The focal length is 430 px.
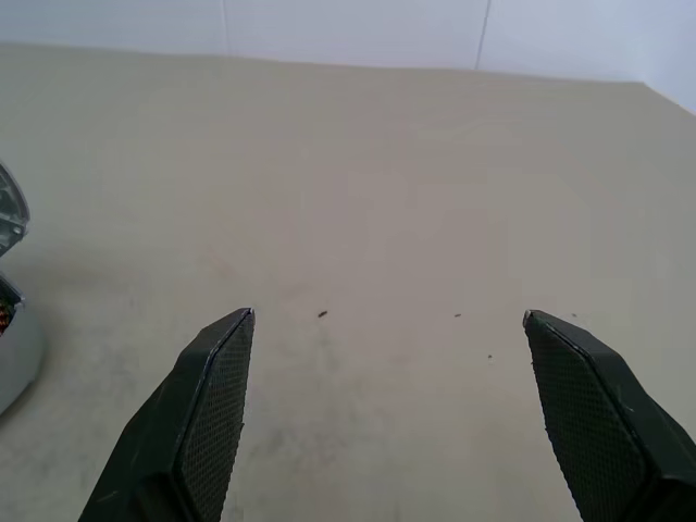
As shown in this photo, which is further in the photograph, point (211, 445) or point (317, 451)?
point (317, 451)

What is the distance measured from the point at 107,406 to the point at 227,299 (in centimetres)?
7.1

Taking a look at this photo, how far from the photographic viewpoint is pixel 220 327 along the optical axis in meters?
0.092

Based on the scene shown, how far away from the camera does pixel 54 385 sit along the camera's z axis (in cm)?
17.4

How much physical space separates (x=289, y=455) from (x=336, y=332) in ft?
0.205

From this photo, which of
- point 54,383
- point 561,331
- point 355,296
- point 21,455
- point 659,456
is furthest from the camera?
point 355,296

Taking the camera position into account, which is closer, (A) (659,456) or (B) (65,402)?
(A) (659,456)

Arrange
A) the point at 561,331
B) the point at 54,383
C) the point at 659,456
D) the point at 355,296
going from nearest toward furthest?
the point at 659,456 → the point at 561,331 → the point at 54,383 → the point at 355,296

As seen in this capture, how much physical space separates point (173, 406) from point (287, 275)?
0.542 feet

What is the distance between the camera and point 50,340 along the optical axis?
0.626ft

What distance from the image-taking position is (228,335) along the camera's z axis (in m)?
0.089

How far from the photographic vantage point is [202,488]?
0.228 ft

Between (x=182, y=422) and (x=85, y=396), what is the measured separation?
13.3 centimetres

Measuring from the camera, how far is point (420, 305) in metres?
0.220

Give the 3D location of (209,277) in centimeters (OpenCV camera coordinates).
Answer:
(-7.0, 1.0, 22.9)

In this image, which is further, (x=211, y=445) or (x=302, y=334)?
(x=302, y=334)

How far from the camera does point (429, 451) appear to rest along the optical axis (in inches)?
6.17

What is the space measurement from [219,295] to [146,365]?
5.0 centimetres

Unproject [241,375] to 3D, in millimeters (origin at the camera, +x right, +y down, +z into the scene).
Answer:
(-22, 26, 95)

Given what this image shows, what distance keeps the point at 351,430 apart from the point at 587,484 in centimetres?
10.2

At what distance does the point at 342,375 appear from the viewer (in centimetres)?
18.5

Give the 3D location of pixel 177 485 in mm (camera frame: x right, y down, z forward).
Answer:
(-24, 34, 63)

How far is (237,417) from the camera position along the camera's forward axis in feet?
0.295
